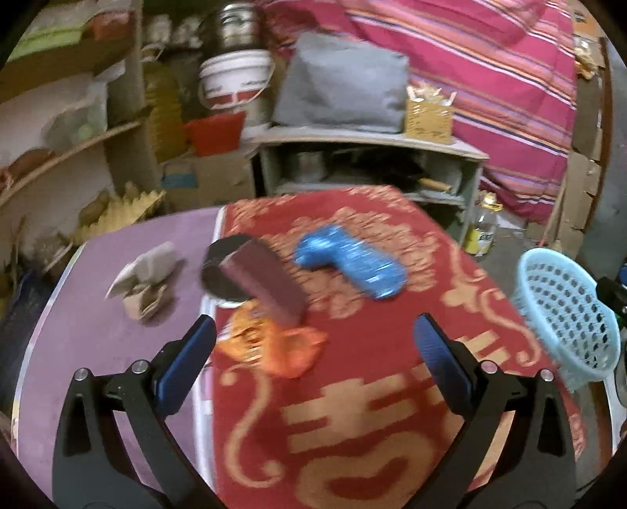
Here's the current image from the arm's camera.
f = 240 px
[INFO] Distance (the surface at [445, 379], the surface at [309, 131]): 31.4 inches
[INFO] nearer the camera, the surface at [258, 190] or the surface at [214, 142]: The surface at [214, 142]
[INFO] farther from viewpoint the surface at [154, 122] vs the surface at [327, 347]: The surface at [154, 122]
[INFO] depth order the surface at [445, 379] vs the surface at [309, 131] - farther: The surface at [309, 131]
